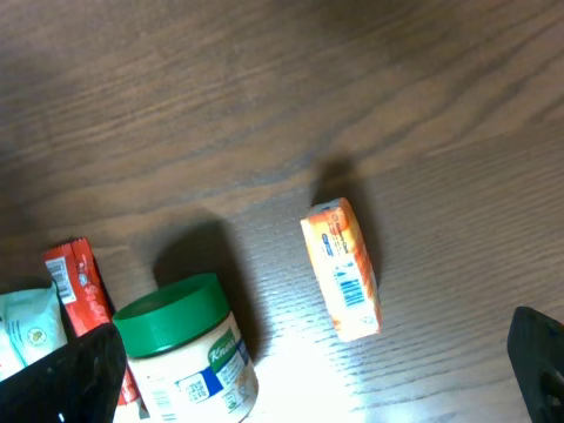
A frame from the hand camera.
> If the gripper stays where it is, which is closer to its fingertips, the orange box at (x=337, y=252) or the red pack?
orange box
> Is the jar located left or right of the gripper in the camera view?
left
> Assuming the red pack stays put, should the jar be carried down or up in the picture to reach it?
up
